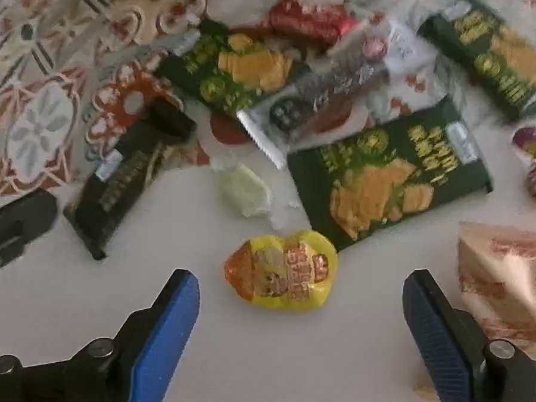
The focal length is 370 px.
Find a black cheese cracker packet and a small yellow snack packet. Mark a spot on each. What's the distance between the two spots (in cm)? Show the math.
Black cheese cracker packet: pixel (363, 183), depth ≈ 15.9 cm
Small yellow snack packet: pixel (271, 271), depth ≈ 14.6 cm
Difference across the image ≈ 5.3 cm
Depth difference = 15.9 - 14.6 = 1.3 cm
Total distance = sqrt(difference across the image^2 + depth difference^2) = sqrt(5.3^2 + 1.3^2) = 5.5 cm
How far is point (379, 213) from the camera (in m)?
0.15
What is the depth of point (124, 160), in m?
0.18
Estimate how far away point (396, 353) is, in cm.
14.2
